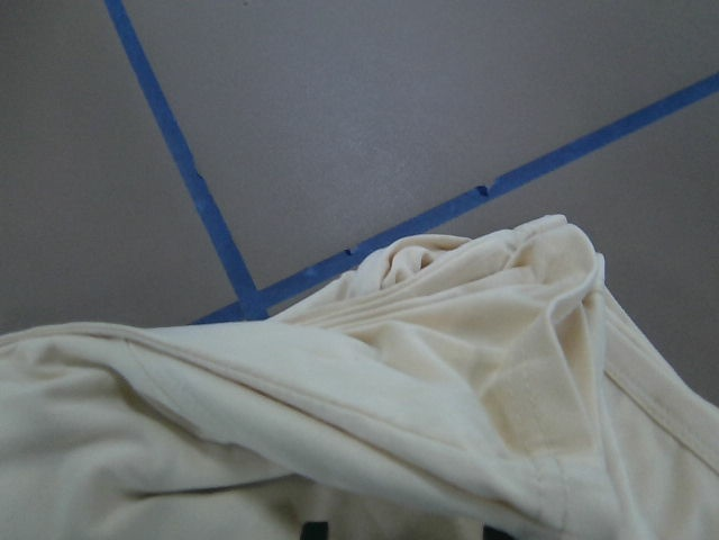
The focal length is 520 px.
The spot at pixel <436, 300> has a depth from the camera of 217 millimetres.
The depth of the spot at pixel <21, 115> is 299 millimetres.
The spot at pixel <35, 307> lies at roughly 251 millimetres from the camera.
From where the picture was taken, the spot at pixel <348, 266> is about 254 millimetres away.
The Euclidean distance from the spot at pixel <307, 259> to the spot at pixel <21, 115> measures 194 millimetres.
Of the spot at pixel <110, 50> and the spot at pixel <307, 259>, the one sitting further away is the spot at pixel <110, 50>.
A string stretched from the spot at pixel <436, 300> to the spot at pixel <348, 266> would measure 54 millimetres.
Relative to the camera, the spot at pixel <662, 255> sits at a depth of 250 millimetres.
